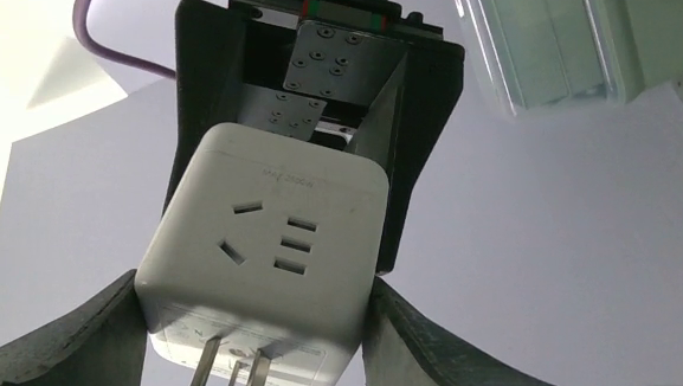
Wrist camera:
Operator: Tell me how much more distant the spot at pixel (69, 230) is than the spot at pixel (494, 70). Measure in cm. No need to be exact.
Robot: 41 cm.
Operator: Range to the spot at pixel (582, 147) in cm? No need to be exact.
Robot: 71 cm.
Operator: Ranking the spot at pixel (239, 252) and the spot at pixel (77, 107) by distance from the camera, which comes out farther?
Robot: The spot at pixel (77, 107).
Operator: How distant is the spot at pixel (69, 230) from the spot at pixel (239, 252) in cm? No need to be exact.
Robot: 101 cm.
Operator: Next: the spot at pixel (643, 335) or the spot at pixel (146, 1), which is closer to the camera?
Robot: The spot at pixel (643, 335).
Operator: Any idea how far the spot at pixel (146, 1) is from the spot at pixel (643, 335) in cm? No need to be exact.
Robot: 90 cm.
